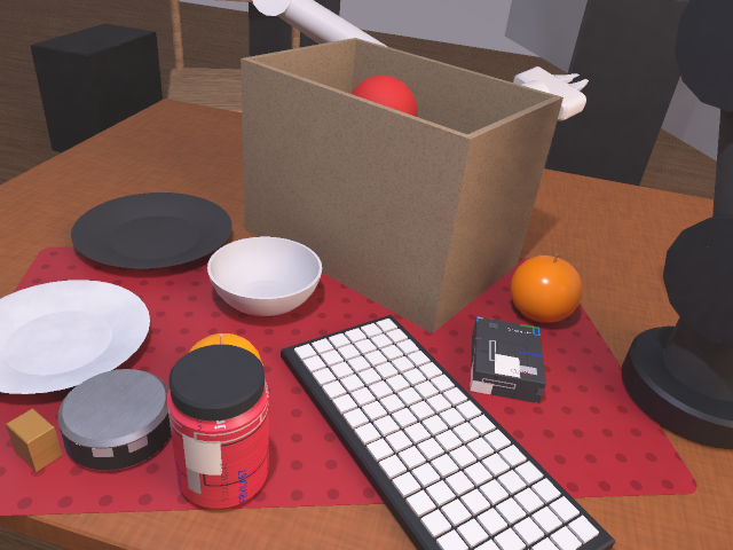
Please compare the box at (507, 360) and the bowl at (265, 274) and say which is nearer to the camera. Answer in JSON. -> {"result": "box"}
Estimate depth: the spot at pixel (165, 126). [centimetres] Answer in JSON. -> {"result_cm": 106.7}
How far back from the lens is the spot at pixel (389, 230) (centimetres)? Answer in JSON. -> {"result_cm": 62.9}
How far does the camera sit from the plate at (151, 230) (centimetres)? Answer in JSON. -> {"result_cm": 76.2}
